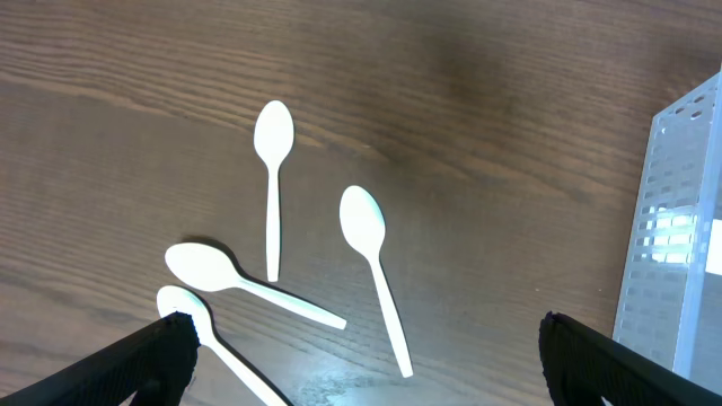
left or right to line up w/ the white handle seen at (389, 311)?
right
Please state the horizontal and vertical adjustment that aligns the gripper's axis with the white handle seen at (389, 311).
0.9 in right / 5.9 in down
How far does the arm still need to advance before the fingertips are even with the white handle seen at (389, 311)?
6.7 in
